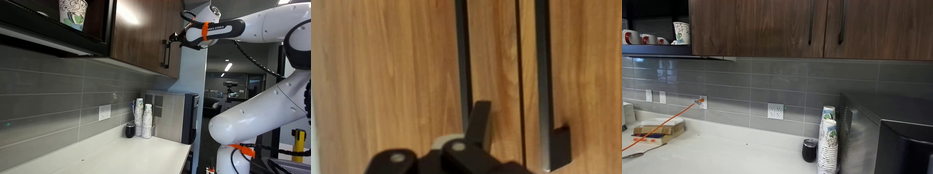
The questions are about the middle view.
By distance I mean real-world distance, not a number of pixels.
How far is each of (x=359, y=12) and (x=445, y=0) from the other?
0.233 meters

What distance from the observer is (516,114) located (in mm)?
355

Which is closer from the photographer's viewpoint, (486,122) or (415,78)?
(486,122)

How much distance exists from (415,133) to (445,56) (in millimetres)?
141

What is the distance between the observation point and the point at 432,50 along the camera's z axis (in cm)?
45.1

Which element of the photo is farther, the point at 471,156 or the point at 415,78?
the point at 415,78

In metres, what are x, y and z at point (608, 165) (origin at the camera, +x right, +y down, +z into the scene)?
(0.123, 0.069, 0.282)

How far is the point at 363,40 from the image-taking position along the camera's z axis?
1.958 feet

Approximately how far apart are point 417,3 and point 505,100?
19.3 cm

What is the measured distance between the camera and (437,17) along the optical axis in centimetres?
43.4

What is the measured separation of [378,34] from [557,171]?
1.179 feet

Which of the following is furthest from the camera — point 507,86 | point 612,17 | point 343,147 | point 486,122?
point 343,147

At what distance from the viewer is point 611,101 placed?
0.272m

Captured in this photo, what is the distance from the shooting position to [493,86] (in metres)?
0.374

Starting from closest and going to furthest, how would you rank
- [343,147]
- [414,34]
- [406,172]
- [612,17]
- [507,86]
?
[406,172], [612,17], [507,86], [414,34], [343,147]

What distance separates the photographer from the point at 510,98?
0.357 m

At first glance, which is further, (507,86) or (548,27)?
(507,86)

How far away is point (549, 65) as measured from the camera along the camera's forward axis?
284mm

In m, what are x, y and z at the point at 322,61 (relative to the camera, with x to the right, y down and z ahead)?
(-0.290, -0.053, 0.746)

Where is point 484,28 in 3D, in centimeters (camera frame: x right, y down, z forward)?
(2.0, -6.5, 37.3)

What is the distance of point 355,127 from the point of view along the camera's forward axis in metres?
0.669

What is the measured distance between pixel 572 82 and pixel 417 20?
24.9 centimetres

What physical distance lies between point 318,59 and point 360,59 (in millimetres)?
196
